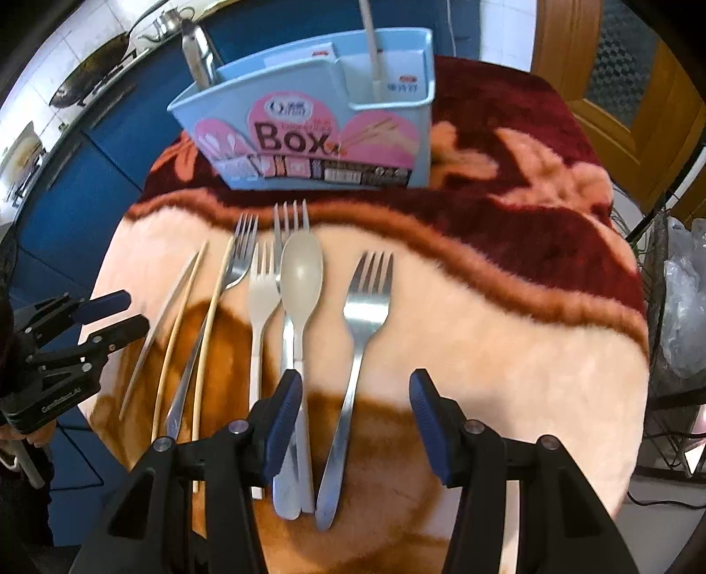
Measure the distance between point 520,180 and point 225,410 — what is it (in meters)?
0.283

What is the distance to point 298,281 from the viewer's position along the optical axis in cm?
16.1

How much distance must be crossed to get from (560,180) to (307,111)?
0.210m

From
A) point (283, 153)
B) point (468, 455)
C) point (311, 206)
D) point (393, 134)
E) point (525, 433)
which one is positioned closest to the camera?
point (468, 455)

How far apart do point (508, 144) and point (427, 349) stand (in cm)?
19.7

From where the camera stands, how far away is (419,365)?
139 millimetres

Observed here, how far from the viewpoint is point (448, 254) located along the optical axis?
0.512 ft

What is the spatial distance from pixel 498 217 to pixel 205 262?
0.729 feet

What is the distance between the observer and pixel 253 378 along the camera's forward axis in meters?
0.148

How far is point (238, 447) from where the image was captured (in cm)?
6.7

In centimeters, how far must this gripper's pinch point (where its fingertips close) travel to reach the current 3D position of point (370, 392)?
1.6

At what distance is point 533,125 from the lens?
184 millimetres

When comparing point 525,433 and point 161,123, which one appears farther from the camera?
point 161,123

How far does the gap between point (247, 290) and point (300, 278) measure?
0.146ft

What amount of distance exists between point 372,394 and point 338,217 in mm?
118

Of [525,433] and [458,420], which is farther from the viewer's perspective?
[525,433]

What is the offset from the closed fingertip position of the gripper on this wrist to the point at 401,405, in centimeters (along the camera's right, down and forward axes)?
(2.4, 1.5, 0.5)

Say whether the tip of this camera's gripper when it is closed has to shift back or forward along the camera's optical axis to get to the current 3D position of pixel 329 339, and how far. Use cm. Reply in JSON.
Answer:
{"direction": "forward", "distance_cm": 2.4}

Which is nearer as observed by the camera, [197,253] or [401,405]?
[401,405]

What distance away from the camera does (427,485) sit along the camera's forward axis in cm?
11.6

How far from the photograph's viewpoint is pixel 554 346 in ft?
0.409

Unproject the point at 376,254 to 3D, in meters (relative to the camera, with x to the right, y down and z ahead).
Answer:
(0.014, -0.032, 0.165)

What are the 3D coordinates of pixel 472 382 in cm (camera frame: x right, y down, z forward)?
(6.3, 4.0, 13.0)

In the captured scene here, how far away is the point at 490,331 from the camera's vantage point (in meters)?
0.137

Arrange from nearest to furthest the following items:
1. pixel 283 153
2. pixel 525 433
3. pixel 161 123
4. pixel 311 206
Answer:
pixel 525 433, pixel 283 153, pixel 311 206, pixel 161 123

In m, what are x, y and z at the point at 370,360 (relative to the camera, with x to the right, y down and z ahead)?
(0.009, 0.029, 0.145)

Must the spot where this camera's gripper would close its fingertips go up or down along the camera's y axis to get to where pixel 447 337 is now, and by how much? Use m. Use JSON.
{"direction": "up", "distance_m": 0.020}
